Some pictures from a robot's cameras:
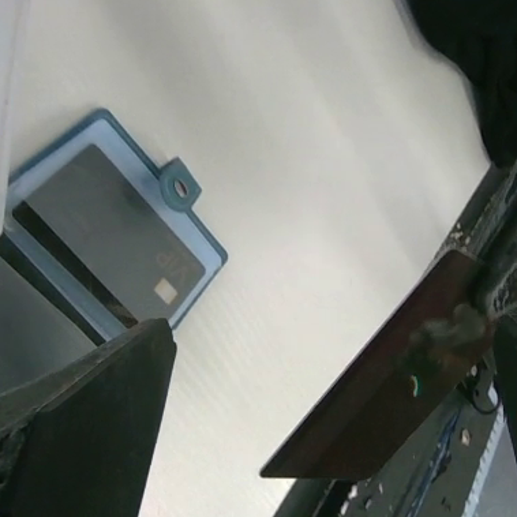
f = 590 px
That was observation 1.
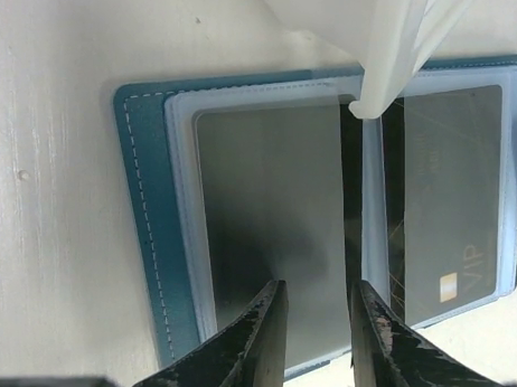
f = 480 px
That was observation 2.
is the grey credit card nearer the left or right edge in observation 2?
right
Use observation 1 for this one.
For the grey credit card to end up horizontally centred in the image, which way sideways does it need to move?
right
